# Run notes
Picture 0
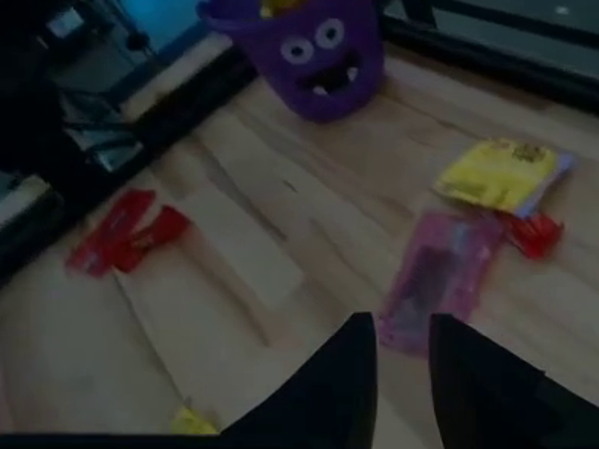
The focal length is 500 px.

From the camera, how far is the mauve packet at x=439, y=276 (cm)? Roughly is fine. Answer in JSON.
{"value_cm": 35}
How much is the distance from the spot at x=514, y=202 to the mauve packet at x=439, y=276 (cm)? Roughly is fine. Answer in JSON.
{"value_cm": 7}
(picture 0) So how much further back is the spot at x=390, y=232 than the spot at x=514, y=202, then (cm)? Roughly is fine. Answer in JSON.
{"value_cm": 6}
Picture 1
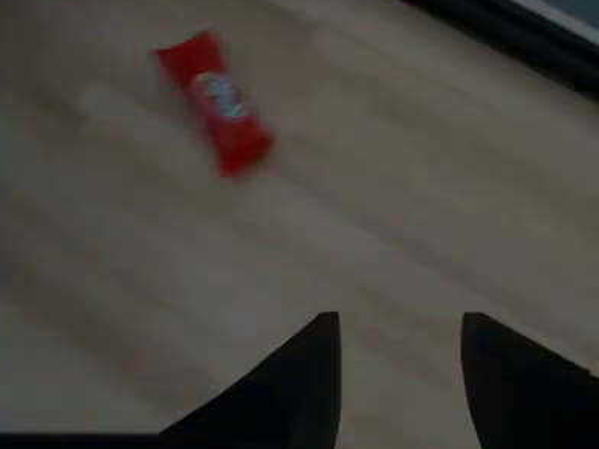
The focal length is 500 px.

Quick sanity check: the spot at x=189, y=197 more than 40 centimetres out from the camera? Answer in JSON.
{"value": false}
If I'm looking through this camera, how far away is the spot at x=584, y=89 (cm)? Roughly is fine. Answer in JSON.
{"value_cm": 27}
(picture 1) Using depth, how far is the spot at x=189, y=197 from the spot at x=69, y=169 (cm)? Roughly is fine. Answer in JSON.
{"value_cm": 7}
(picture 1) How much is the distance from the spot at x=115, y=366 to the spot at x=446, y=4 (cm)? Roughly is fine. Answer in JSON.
{"value_cm": 28}
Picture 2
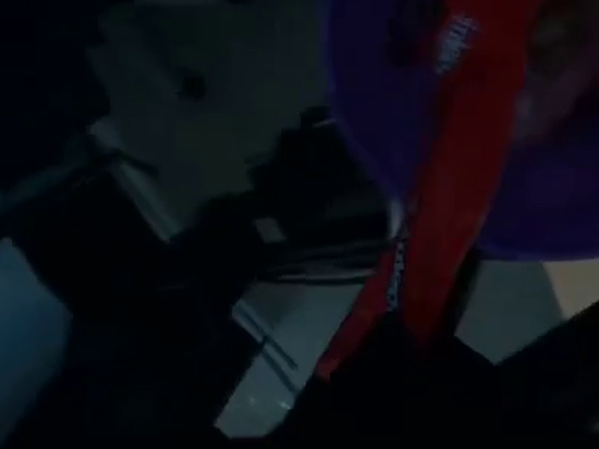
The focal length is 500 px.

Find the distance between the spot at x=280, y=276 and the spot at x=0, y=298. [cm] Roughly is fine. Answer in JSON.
{"value_cm": 152}
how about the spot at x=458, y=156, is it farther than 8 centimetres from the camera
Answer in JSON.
{"value": true}
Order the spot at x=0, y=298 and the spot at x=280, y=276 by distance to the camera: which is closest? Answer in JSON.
{"value": "spot at x=280, y=276"}
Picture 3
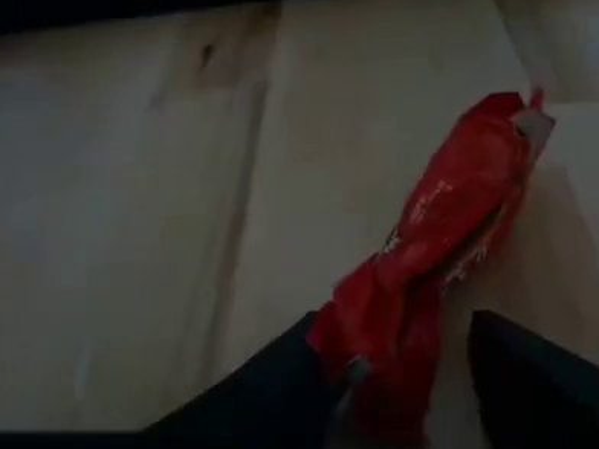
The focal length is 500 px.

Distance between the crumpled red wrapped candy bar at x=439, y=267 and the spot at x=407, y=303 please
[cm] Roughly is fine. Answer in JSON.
{"value_cm": 1}
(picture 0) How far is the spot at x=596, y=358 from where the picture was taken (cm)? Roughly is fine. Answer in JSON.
{"value_cm": 27}
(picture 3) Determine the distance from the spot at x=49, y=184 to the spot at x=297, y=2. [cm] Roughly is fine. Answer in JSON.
{"value_cm": 13}
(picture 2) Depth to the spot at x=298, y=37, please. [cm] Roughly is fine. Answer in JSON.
{"value_cm": 126}
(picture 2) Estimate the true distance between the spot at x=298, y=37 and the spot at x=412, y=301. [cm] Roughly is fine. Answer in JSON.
{"value_cm": 126}
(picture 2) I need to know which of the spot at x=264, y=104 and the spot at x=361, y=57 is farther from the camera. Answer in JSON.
{"value": "spot at x=264, y=104"}
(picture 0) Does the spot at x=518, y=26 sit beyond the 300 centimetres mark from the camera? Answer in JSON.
{"value": false}
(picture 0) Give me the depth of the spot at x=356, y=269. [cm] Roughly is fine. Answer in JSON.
{"value_cm": 39}
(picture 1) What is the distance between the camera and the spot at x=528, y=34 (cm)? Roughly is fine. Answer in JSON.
{"value_cm": 27}
